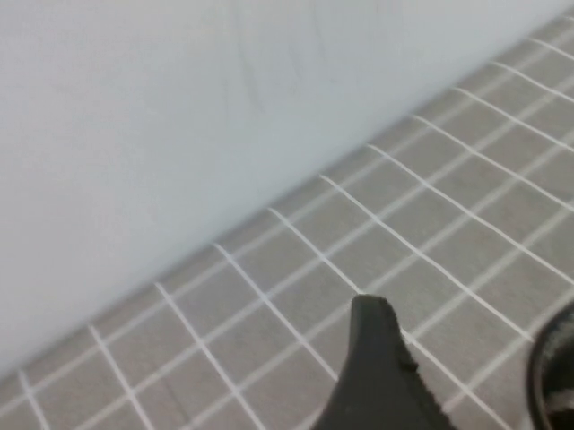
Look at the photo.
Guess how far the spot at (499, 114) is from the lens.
The depth is 420 mm.
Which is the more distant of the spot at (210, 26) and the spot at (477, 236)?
The more distant is the spot at (477, 236).
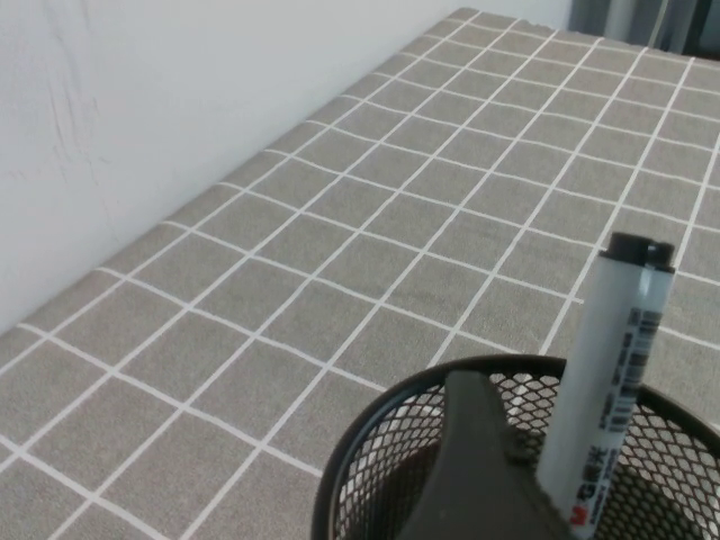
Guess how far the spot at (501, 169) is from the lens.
The depth is 422 mm.
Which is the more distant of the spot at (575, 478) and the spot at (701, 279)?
The more distant is the spot at (701, 279).
